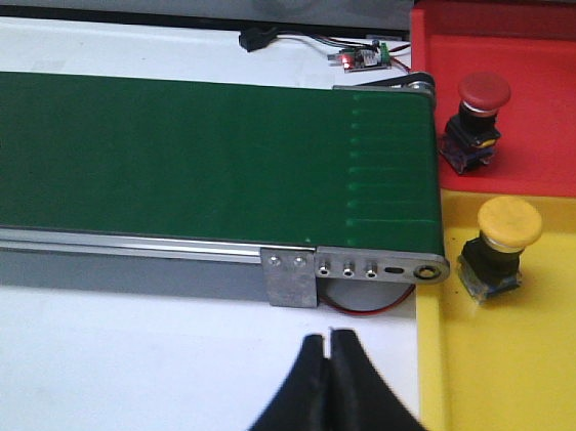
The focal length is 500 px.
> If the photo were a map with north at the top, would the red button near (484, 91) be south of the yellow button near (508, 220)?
No.
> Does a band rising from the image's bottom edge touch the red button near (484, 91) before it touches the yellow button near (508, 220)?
No.
